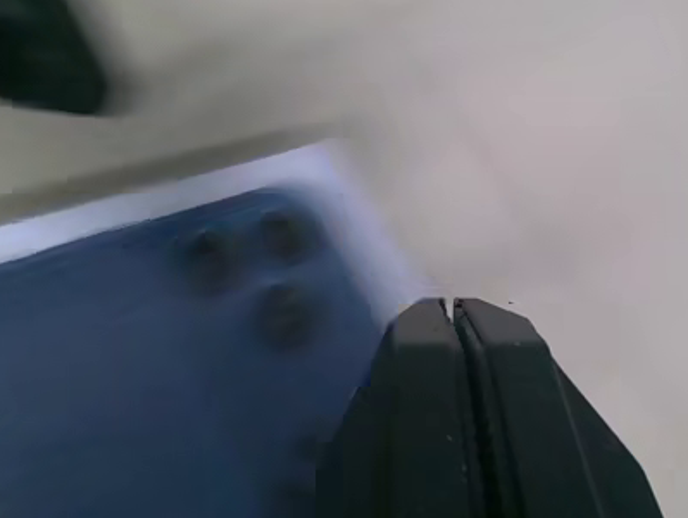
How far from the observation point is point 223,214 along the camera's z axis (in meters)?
0.190

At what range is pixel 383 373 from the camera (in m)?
0.074

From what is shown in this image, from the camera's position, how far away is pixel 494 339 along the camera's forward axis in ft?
0.254

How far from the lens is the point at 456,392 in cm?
7.0

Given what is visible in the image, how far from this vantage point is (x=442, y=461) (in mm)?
63

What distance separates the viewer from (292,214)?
0.197 m

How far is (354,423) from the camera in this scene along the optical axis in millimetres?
70

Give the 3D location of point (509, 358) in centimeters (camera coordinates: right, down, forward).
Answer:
(1.8, 1.1, 7.4)

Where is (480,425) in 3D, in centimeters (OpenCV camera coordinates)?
(1.4, 1.7, 6.8)

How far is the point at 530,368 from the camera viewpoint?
7.2 cm

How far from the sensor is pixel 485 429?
66 millimetres
